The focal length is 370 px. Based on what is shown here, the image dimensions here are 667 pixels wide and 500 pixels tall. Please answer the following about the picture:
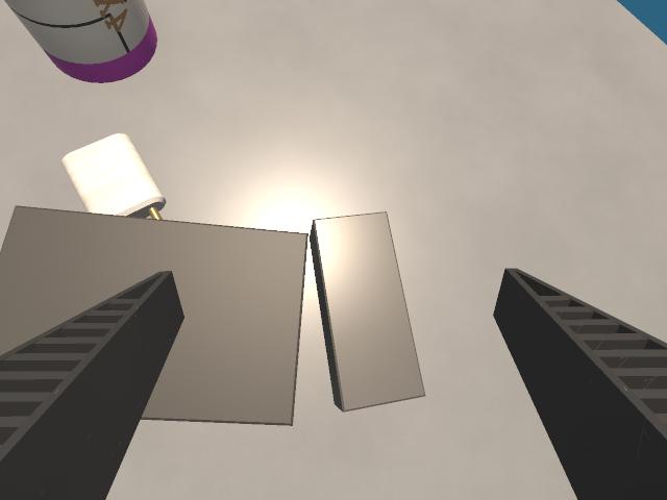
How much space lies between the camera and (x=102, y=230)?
12.5 cm

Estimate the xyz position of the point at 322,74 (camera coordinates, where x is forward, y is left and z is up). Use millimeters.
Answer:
(240, 7, 113)

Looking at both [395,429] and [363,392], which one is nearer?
[363,392]

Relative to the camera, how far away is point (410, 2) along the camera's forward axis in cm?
26.7

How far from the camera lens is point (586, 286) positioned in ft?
0.728

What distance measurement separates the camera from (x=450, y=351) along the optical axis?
20.1 centimetres

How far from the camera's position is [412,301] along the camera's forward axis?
0.206 m

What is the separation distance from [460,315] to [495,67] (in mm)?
177

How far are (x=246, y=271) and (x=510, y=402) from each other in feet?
0.522

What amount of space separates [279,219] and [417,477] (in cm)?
14.9

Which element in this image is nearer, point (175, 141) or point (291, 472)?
point (291, 472)

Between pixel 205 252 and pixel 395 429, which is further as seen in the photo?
pixel 395 429

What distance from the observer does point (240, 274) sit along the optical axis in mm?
127

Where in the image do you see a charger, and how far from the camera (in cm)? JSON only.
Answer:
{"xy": [114, 178], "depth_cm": 18.9}

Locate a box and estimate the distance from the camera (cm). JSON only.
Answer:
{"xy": [216, 286], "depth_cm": 12.5}

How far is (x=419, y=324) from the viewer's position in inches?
7.98

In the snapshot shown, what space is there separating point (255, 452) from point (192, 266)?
10.4cm

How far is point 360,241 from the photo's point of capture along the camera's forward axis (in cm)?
17.9

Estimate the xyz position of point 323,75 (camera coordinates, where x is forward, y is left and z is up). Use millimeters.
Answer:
(240, 6, 112)
